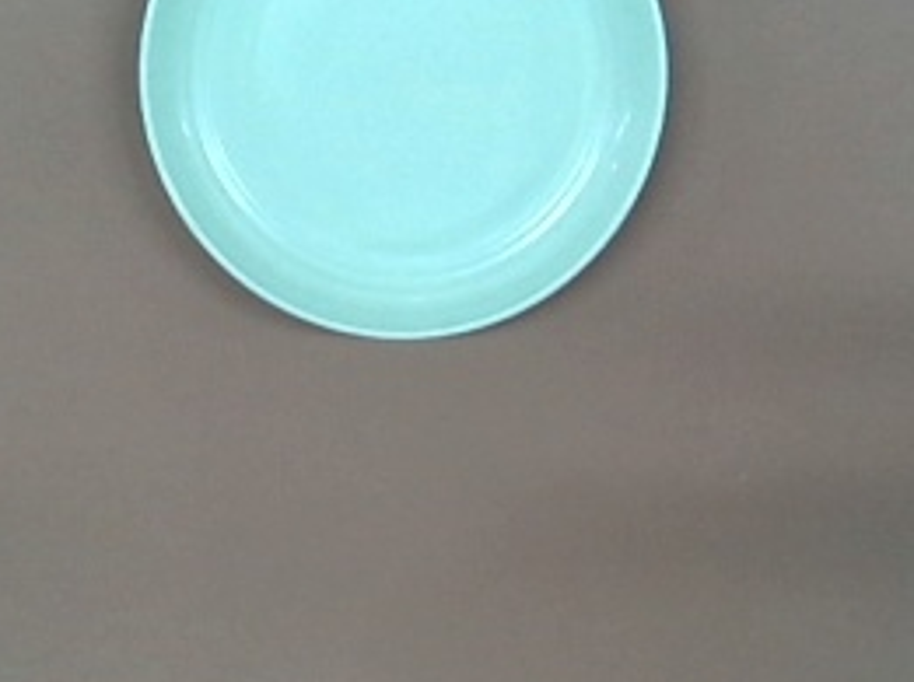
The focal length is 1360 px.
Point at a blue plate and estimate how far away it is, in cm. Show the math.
Position in the image: (400, 36)
Edges: (141, 73), (663, 73)
Apparent span = 663 - 141 = 522 px
True span ~ 19.7 cm
Depth = focal length * true span / apparent span = 1360 * 19.7 / 522 = 51.3 cm
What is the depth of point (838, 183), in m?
0.548
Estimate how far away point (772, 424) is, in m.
0.574
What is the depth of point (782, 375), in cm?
56.9
